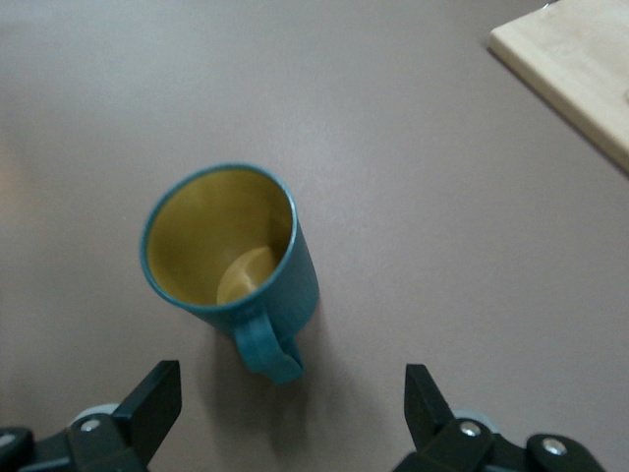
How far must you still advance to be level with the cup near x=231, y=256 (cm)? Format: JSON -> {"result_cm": 11.1}
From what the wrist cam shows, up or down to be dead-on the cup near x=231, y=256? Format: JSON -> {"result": "up"}
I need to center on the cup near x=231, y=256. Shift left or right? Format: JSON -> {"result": "left"}
